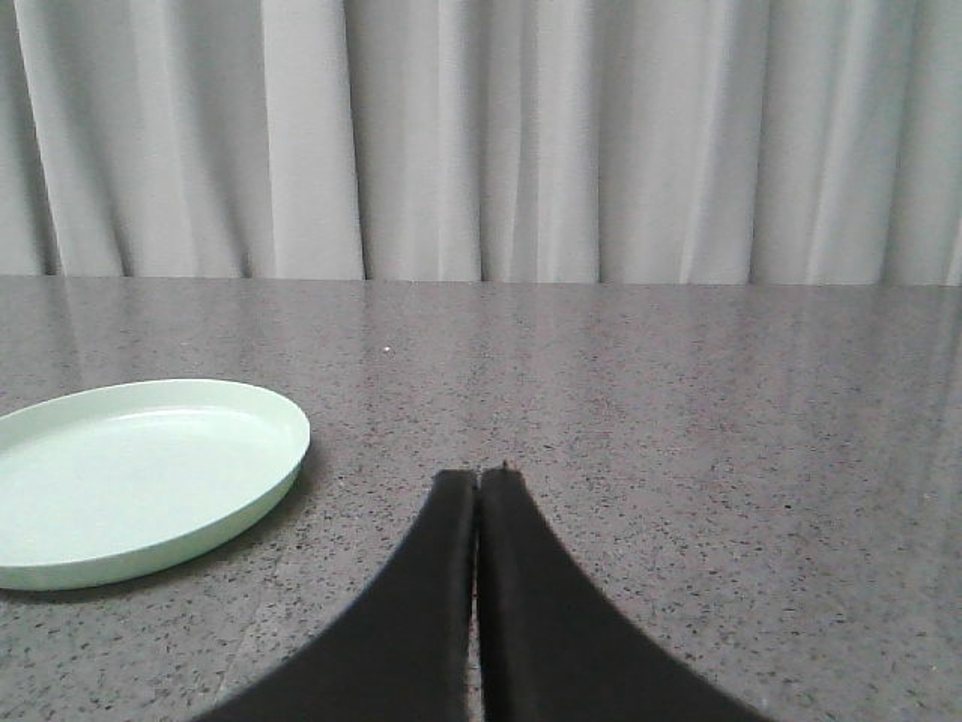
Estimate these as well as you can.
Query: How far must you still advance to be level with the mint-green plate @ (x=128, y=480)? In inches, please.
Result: 8.8 inches
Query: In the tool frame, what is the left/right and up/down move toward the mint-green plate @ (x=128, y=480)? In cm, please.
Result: Left: 17.4 centimetres and down: 13.2 centimetres
